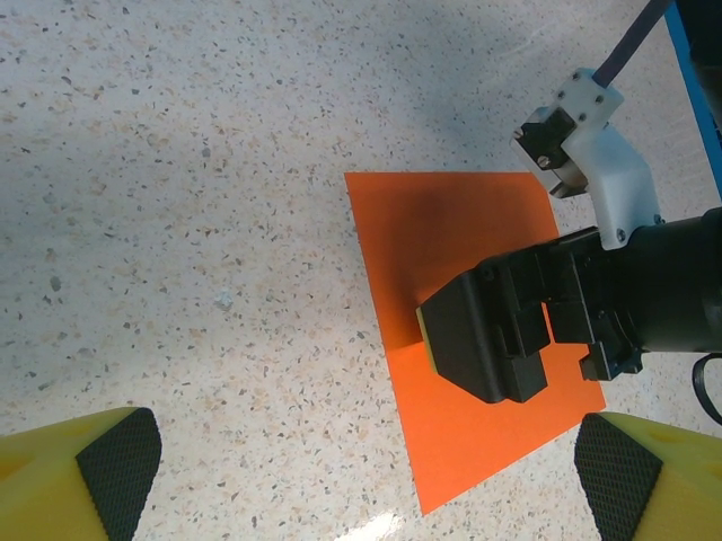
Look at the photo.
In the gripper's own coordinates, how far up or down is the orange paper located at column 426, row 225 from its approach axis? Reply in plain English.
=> Go 0.027 m down.
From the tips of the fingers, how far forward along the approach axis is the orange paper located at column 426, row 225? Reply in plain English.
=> 0.190 m.
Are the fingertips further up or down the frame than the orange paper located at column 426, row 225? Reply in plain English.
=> The fingertips are further down in the frame.
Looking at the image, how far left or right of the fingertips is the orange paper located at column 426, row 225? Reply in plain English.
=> That's 0.036 m to the right.
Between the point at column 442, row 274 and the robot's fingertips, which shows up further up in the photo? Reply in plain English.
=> In the photo, the point at column 442, row 274 appears further up.
